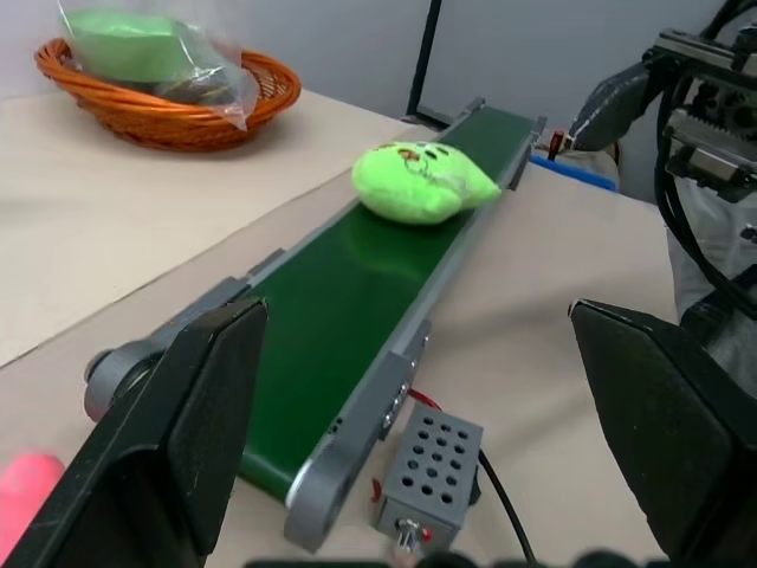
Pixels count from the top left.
How long is the toy at [408, 182] in reality?
4.2 inches.
How far off is the toy at [408, 182] from whoever took this picture?
12.3 inches.
